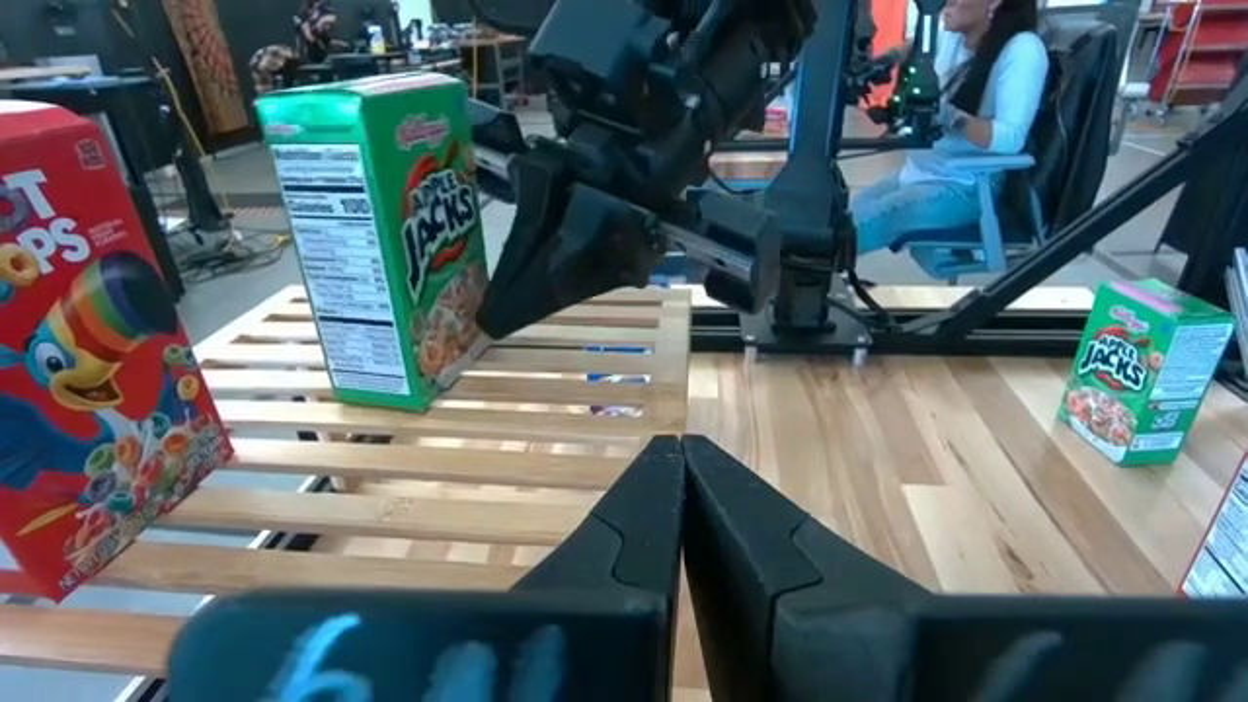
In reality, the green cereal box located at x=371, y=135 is 7 cm wide.
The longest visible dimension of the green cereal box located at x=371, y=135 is 12 cm.
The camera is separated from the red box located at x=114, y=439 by 19 cm.
